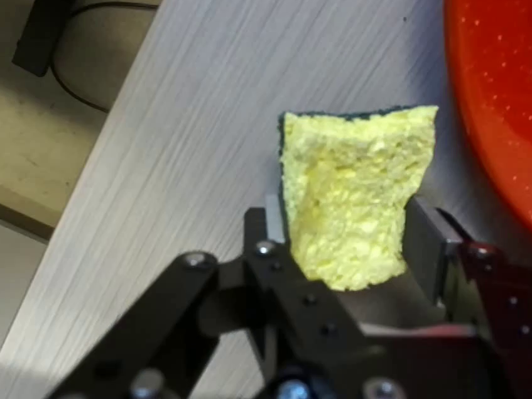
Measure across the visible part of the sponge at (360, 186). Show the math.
Physical size ≈ 6.3 cm
Opposite edges: (357, 116), (366, 288)
Size in the image = √((366 - 357)² + (288 - 116)²) = 172 px
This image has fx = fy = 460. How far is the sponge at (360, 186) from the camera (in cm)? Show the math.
Distance = focal length · physical size / size in the image = 460 · 6.3 / 172 = 16.8 cm
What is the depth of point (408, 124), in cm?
15.2
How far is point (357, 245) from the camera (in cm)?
16.5
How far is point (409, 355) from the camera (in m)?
0.092
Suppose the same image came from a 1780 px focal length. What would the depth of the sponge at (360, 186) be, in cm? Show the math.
Distance = focal length · physical size / size in the image = 1780 · 6.3 / 172 = 65.2 cm
